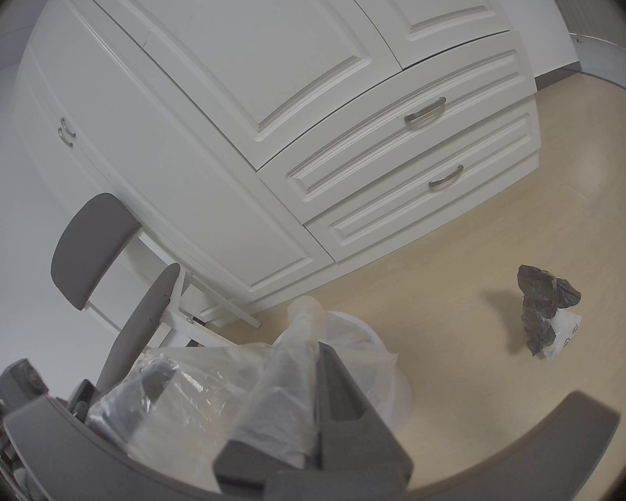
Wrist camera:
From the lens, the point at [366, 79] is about 0.300 metres away.
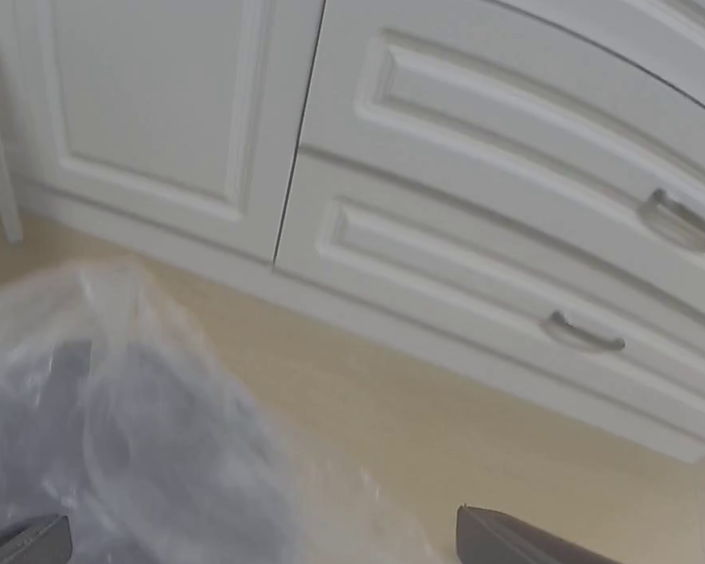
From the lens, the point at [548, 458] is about 0.553 metres away.
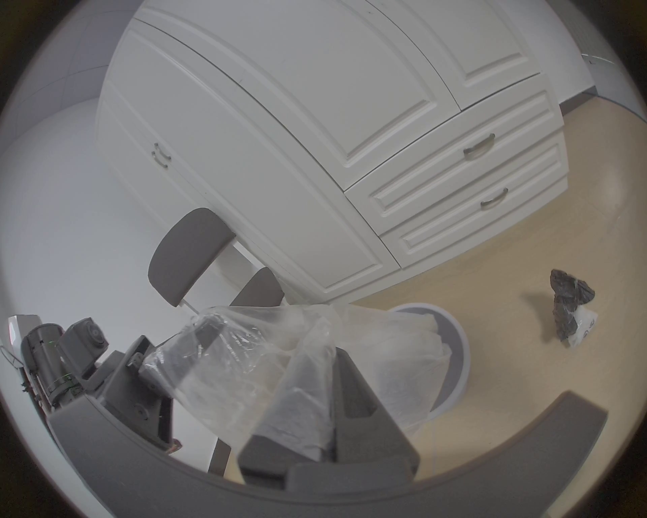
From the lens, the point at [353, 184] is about 0.475 metres away.
